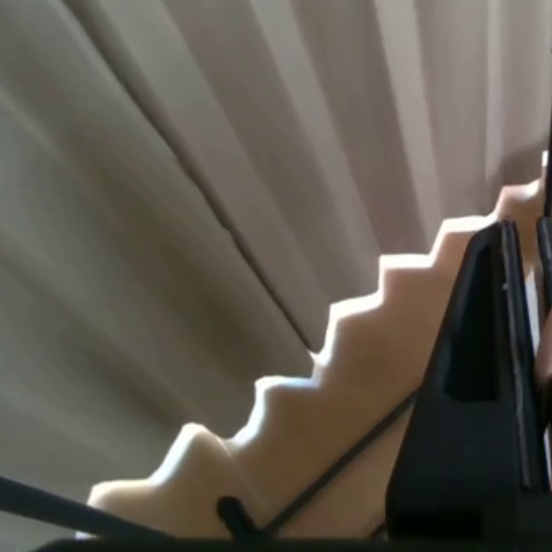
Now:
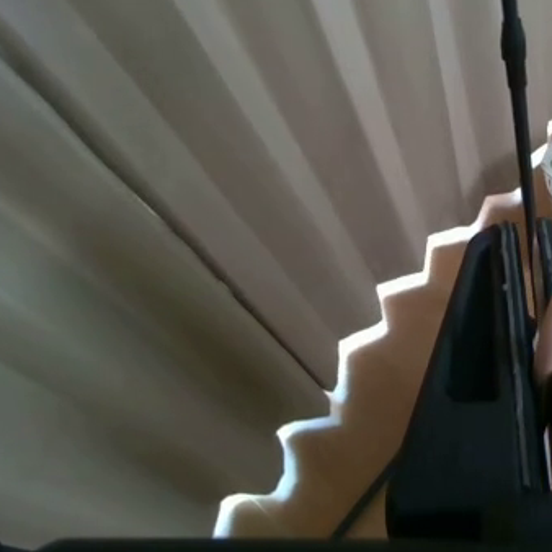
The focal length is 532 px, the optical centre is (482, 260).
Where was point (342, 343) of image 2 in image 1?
[333, 307]
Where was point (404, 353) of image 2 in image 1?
[395, 328]
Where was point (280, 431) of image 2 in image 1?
[258, 382]
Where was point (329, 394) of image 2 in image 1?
[313, 355]
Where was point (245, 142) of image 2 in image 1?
[273, 91]
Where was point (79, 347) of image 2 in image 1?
[73, 272]
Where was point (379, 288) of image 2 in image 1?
[382, 259]
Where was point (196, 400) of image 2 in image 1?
[182, 343]
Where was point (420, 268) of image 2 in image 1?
[428, 250]
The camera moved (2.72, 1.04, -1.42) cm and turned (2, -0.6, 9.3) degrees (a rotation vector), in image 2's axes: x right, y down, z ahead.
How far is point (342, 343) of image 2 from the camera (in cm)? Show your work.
Same point in image 1: (333, 307)
Lens distortion: small
Without the rotation = (333, 307) rotated by (-2, 0.6, -9.3) degrees = (349, 349)
Disparity in x = 349 − 342 = 7 px, too small to triangulate
Depth by eye ≈ 125.1 cm
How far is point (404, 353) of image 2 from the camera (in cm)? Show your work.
Same point in image 1: (395, 328)
Lens distortion: small
Without the rotation = (395, 328) rotated by (-2, 0.6, -9.3) degrees = (414, 360)
Disparity in x = 414 − 404 = 10 px
Pixels from centre = 414 − 482 = -68 px
Depth = (focal length × move right − pixels from centre × move ahead) ÷ disparity = (532 × 2.72 − (-68) × (-1.42)) ÷ 10 = (1447.04 − 96.56) ÷ 10 = 1350.48 ÷ 10 = 135.0 cm
